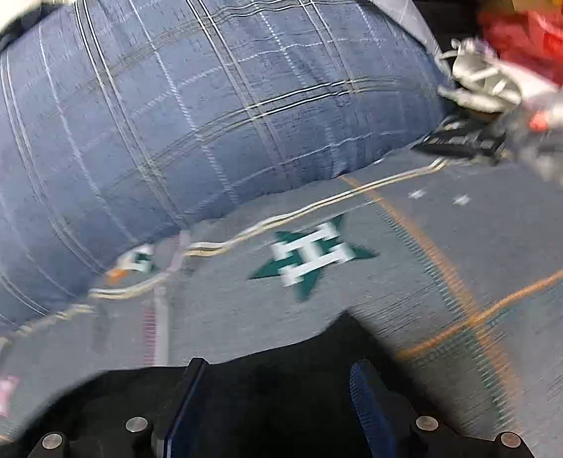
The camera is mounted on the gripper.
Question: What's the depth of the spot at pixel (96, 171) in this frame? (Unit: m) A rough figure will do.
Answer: Approximately 0.36 m.

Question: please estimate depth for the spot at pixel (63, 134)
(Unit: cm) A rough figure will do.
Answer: 34 cm from the camera.

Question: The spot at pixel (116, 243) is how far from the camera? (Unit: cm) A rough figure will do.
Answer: Roughly 39 cm.

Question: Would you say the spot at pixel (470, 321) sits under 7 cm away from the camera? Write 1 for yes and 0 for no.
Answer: 0

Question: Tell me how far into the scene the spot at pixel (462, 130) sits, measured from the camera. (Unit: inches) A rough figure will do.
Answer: Roughly 15 in.

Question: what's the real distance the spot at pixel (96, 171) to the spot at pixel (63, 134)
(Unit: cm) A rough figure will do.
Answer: Estimated: 8 cm.

